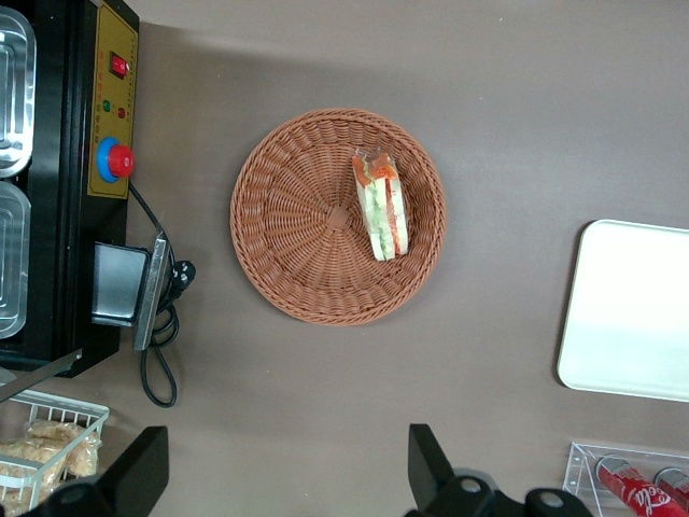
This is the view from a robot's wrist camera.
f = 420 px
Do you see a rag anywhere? No.
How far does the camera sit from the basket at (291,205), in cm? 59.8 cm.
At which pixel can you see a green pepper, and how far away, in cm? No green pepper in this image.
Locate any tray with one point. (635,312)
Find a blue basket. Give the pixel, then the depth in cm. Not in this picture.
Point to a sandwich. (381,205)
